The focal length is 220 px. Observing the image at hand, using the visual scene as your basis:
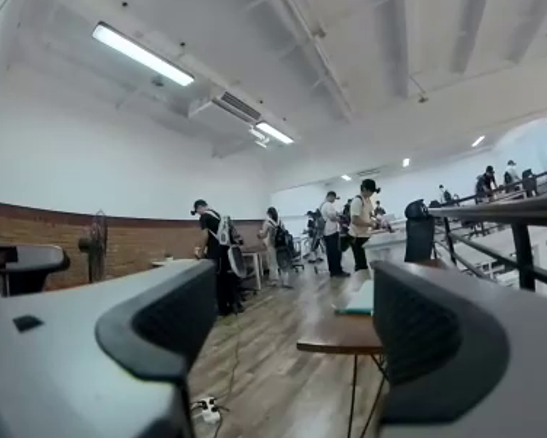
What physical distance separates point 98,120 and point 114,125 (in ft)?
0.84

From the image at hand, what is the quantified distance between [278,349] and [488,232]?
4.74 meters

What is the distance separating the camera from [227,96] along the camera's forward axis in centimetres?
248.6

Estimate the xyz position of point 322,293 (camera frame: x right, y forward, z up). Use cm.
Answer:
(74.7, 349.8, -119.4)

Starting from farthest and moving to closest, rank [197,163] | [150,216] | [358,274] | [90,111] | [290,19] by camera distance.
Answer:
[197,163]
[150,216]
[90,111]
[290,19]
[358,274]

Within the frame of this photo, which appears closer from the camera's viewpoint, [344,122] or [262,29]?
[262,29]

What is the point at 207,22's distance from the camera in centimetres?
178.9

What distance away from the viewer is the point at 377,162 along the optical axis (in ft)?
14.38

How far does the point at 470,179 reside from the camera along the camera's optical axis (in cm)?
415.2

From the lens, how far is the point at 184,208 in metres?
3.80

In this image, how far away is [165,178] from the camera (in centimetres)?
346.9

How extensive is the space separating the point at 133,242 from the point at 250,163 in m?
3.34

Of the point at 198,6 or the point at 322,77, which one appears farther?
the point at 322,77

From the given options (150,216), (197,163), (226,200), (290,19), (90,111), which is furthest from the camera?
(226,200)

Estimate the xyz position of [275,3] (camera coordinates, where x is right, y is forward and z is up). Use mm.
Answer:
(-19, 1573, 2229)

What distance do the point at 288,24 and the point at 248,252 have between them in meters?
3.96

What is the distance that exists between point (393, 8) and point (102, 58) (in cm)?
395.2

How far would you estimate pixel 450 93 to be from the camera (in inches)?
128.70

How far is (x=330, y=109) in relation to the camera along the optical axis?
410.9 centimetres

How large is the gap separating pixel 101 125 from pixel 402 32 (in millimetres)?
4632

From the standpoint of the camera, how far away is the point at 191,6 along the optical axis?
154.3cm

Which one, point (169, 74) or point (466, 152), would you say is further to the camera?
point (466, 152)

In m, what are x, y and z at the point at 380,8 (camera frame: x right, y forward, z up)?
(1.412, 1.763, 2.660)
